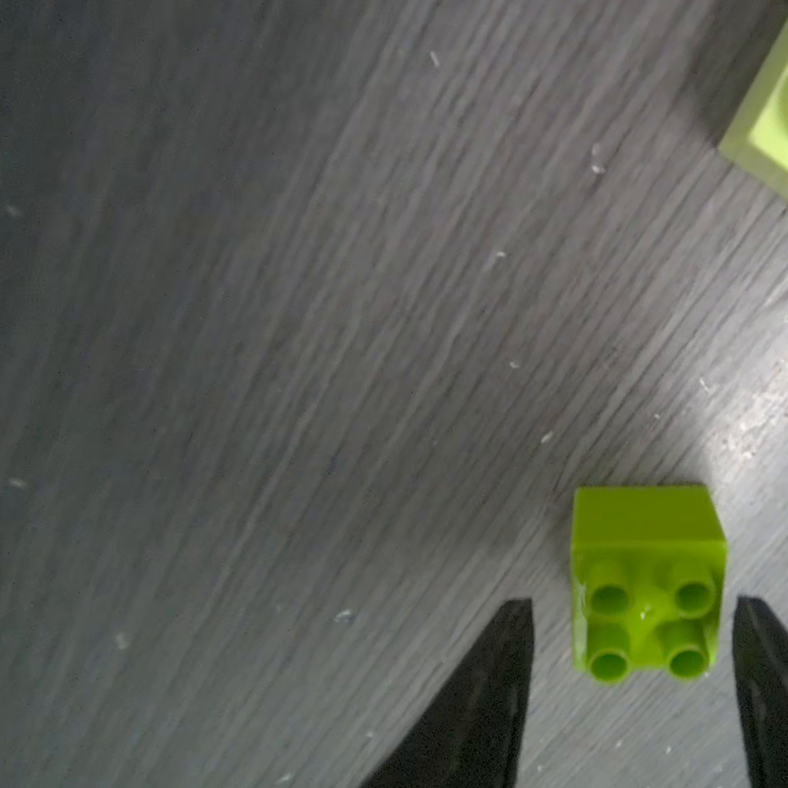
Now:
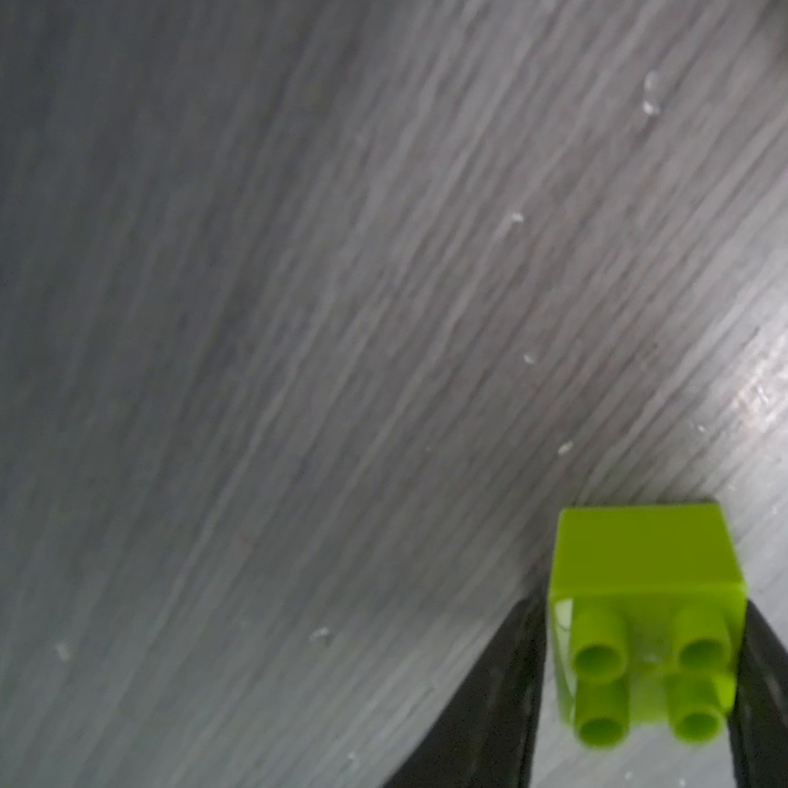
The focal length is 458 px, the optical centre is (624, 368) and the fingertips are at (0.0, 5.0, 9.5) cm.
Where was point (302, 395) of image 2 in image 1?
[332, 402]
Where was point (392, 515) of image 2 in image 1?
[405, 503]
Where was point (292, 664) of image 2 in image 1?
[318, 646]
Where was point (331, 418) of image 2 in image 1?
[356, 420]
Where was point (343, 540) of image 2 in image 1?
[364, 528]
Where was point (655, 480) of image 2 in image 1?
[622, 462]
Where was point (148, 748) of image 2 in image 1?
[189, 735]
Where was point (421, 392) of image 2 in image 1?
[428, 396]
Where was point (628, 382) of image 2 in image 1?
[595, 380]
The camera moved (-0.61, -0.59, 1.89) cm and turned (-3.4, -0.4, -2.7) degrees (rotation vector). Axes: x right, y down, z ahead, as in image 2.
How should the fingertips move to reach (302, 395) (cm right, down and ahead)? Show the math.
Same point in image 1: (332, 402)
Lens distortion: small
Without the rotation = (332, 402) rotated by (3.4, 0.4, 2.7) degrees = (336, 361)
Disparity in x = 336 − 302 = 34 px
Pixels from centre = 336 − 624 = -288 px
Depth = (focal length × move right − pixels from centre × move ahead) ÷ disparity = (458 × (-0.61) − (-288) × 1.89) ÷ 34 = (-279.38 − (-544.32)) ÷ 34 = 264.94 ÷ 34 = 7.8 cm
Right of the camera = (x − centre x) × depth ÷ focal length = (302 − 624) × 7.8 ÷ 458 = -5.5 cm
Down from the camera = (y − centre y) × depth ÷ focal length = (395 − 368) × 7.8 ÷ 458 = 0.5 cm
Offset = (right, down, depth) − fingertips = (-5.5, 0.5, 7.8) − (0.0, 5.0, 9.5) = (-5.5, -4.5, -1.7) cm
Between the fingers? no
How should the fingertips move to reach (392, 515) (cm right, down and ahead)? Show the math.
Same point in image 1: (405, 503)
Lens distortion: small
Without the rotation = (405, 503) rotated by (3.4, 0.4, 2.7) degrees = (407, 463)
Disparity in y = 463 − 515 = -52 px
Pixels from centre = 463 − 368 = 95 px
Depth = (focal length × move down − pixels from centre × move ahead) ÷ disparity = (458 × (-0.59) − 95 × 1.89) ÷ (-52) = (-270.22 − 179.55) ÷ (-52) = -449.77 ÷ (-52) = 8.6 cm
Right of the camera ≈ -4.4 cm
Down from the camera ≈ 2.6 cm
Offset = (right, down, depth) − fingertips = (-4.4, 2.6, 8.6) − (0.0, 5.0, 9.5) = (-4.4, -2.4, -0.9) cm
Between the fingers? no
